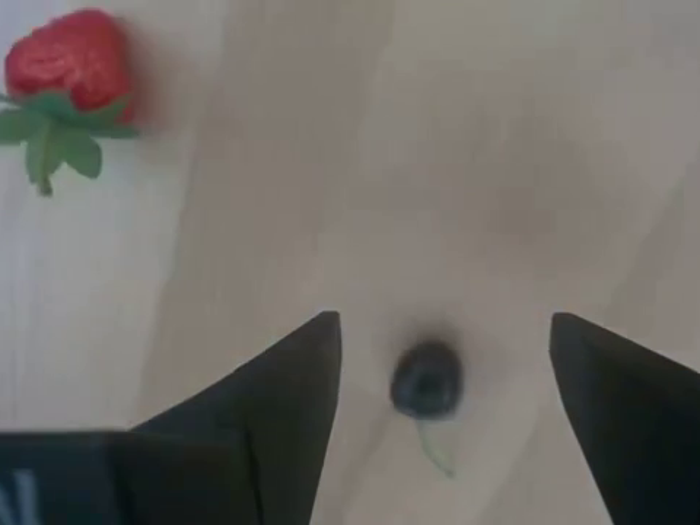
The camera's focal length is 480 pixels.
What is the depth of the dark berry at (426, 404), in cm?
16.2
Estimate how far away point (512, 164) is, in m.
0.140
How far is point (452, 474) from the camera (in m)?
0.172
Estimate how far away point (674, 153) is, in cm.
13.3
